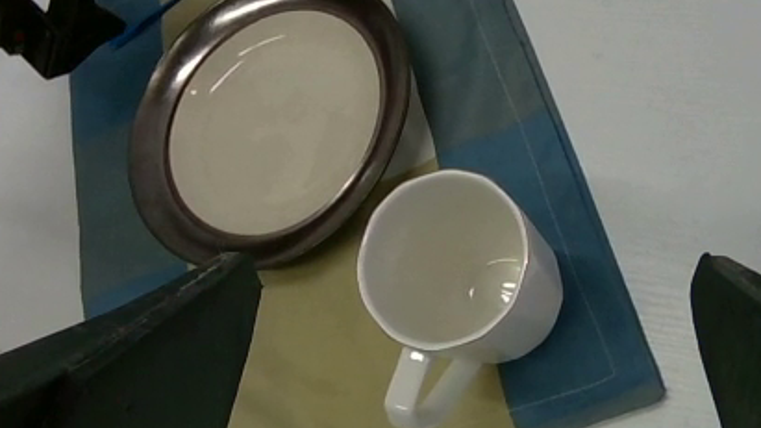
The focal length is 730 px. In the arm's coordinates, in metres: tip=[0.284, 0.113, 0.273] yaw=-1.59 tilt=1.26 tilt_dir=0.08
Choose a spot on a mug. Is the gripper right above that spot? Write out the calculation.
Mug: pixel (458, 269)
Where the gripper would land: (635, 386)
Gap right in the image ≈ -0.087 m
Gap up in the image ≈ 0.062 m
Image right, in the arm's axes = (cos(yaw), sin(yaw)) = (cos(-1.59), sin(-1.59)) = (-0.019, -1.000)
Image up, in the arm's axes = (-sin(yaw), cos(yaw)) = (1.000, -0.019)
Move = gap right · image right + gap up · image up = -0.087 · (-0.019, -1.000) + 0.062 · (1.000, -0.019) = (0.064, 0.086) m
Target = tip + move = (0.284, 0.113) + (0.064, 0.086) = (0.348, 0.199) m
Length of the move = √(0.064² + 0.086²) = 0.107 m
Lined up (within 0.02 m)? 0.107 ≥ 0.02, so no
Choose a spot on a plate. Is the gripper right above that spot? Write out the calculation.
Plate: pixel (273, 121)
Where the gripper would land: (635, 386)
Gap right in the image ≈ -0.237 m
Gap up in the image ≈ 0.186 m
Image right, in the arm's axes = (cos(yaw), sin(yaw)) = (cos(-1.59), sin(-1.59)) = (-0.019, -1.000)
Image up, in the arm's axes = (-sin(yaw), cos(yaw)) = (1.000, -0.019)
Move = gap right · image right + gap up · image up = -0.237 · (-0.019, -1.000) + 0.186 · (1.000, -0.019) = (0.191, 0.233) m
Target = tip + move = (0.284, 0.113) + (0.191, 0.233) = (0.475, 0.346) m
Length of the move = √(0.191² + 0.233²) = 0.301 m
Lined up (within 0.02 m)? 0.301 ≥ 0.02, so no
